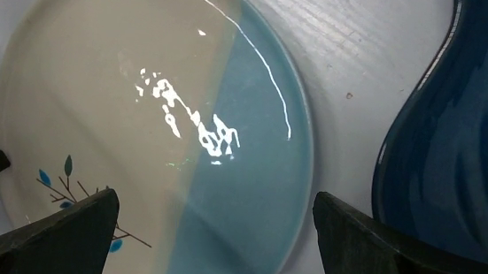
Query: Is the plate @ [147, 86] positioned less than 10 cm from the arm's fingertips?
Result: yes
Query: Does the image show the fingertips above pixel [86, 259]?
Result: yes
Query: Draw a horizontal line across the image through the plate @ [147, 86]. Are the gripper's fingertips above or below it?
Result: below
